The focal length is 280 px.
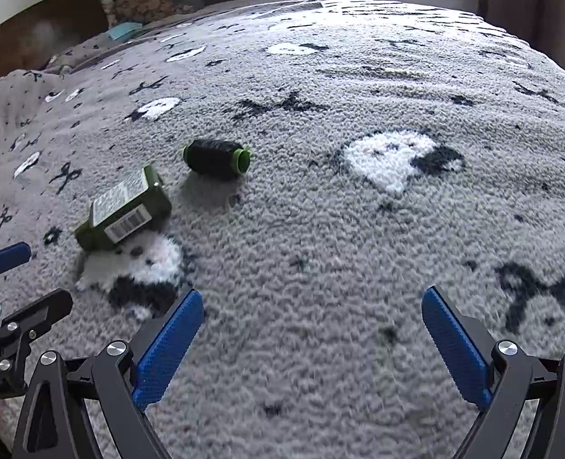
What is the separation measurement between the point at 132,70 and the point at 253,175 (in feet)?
1.80

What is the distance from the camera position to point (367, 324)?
12.5cm

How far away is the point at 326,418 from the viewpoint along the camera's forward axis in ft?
0.33

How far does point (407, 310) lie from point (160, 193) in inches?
6.62

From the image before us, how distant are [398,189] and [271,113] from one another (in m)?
0.15

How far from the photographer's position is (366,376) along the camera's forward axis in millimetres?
109

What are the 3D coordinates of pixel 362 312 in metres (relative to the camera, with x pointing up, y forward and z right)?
(-0.041, 0.129, 0.039)

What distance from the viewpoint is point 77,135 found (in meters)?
0.34

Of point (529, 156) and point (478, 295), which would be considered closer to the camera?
point (478, 295)

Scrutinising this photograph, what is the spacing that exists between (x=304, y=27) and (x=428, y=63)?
0.29 m

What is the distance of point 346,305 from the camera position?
13.4cm

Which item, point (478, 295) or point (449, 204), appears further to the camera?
point (449, 204)

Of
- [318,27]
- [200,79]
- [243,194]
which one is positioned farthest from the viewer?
[318,27]

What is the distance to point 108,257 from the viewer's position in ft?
0.58

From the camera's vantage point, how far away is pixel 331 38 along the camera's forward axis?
389 mm

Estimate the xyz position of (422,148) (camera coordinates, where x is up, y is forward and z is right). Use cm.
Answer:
(6.4, 19.5, 11.1)

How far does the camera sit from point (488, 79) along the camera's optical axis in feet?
0.87

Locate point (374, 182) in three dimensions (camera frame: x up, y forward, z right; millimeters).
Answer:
(32, 181, 62)

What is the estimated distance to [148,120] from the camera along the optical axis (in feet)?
0.99

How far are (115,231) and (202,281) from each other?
0.08m

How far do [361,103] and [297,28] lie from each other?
35.8 cm

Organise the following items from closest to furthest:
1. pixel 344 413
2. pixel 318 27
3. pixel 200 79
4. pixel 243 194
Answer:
pixel 344 413
pixel 243 194
pixel 200 79
pixel 318 27

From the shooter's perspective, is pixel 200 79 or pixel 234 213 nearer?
pixel 234 213
